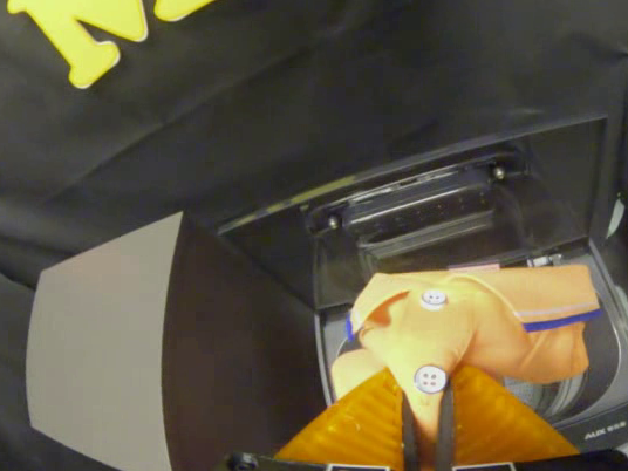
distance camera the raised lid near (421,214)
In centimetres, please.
32.0

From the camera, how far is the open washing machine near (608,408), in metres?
0.275

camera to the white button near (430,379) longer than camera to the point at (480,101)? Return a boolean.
False

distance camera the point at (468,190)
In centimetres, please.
29.3

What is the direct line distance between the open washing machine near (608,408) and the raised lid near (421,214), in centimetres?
32.6

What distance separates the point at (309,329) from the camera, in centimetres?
54.0

